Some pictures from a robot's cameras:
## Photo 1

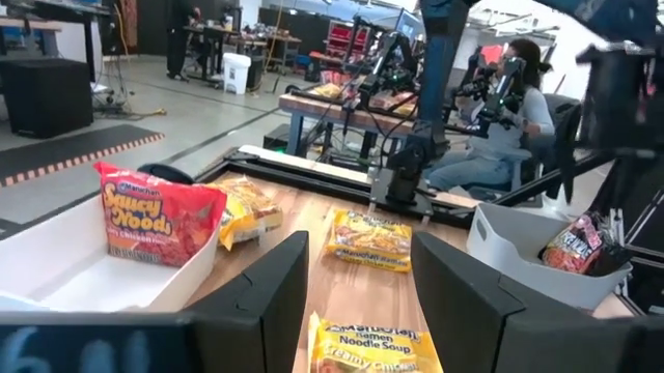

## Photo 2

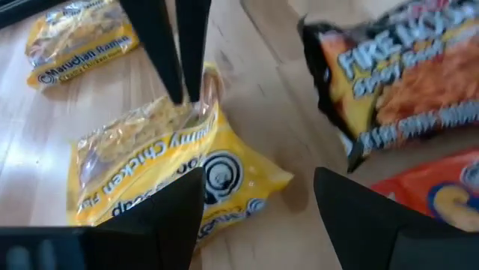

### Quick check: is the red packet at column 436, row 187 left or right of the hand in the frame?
right

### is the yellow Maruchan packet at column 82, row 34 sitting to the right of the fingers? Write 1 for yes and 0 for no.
0

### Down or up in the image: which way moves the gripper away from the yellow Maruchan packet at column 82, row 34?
down

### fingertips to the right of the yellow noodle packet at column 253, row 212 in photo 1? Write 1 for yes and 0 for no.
1

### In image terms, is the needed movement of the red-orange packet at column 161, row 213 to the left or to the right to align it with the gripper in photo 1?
right

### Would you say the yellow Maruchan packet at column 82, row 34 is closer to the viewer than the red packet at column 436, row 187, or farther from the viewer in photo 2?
farther

